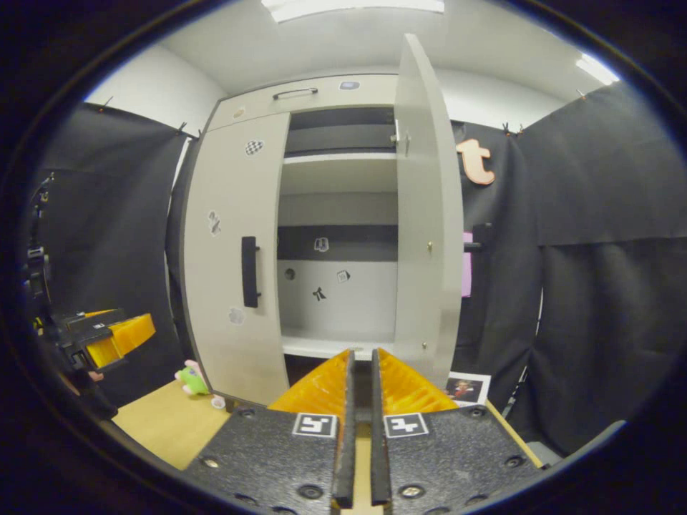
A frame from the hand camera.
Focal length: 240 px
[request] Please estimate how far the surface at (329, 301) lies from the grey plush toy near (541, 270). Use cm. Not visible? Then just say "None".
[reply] None
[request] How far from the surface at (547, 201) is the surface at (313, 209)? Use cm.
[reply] Approximately 103 centimetres.
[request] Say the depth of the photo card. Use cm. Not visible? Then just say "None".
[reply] Maybe 53 centimetres.
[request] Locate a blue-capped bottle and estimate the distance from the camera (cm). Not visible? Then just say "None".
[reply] None
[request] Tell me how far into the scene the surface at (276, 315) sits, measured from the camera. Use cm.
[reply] Around 43 centimetres.
